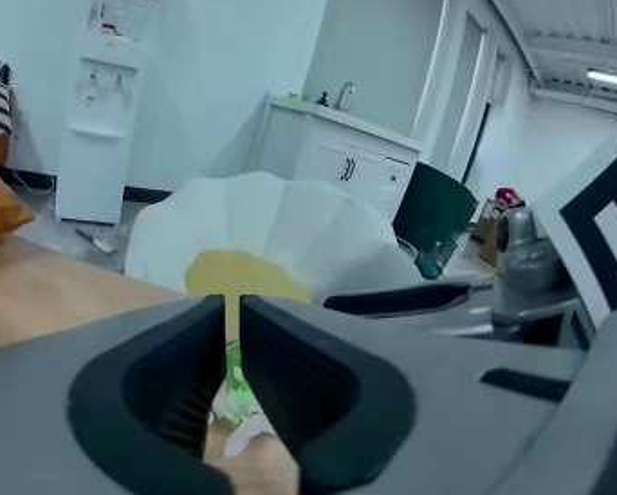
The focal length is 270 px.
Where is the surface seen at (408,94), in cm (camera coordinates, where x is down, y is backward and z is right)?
(-130.4, -224.3, 97.6)

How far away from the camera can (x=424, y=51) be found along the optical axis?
211.5 centimetres

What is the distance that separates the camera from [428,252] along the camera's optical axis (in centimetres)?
197.5

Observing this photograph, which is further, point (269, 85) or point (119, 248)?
point (269, 85)

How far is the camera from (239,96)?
51.70 inches

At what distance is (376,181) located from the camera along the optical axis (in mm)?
1605

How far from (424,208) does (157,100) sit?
77.04 inches

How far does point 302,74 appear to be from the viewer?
1.457 m

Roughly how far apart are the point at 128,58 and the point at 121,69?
53mm

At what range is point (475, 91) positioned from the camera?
2.897m

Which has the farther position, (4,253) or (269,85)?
(269,85)

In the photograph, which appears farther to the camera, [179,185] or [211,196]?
[179,185]

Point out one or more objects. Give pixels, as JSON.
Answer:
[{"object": "thin slit", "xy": [233, 327]}]

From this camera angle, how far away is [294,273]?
966 millimetres

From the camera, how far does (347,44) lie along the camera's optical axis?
160.6 cm

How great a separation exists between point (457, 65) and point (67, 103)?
3.509 metres

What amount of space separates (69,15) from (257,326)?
4.997ft

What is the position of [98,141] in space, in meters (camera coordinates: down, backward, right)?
(-0.377, -0.799, -0.811)
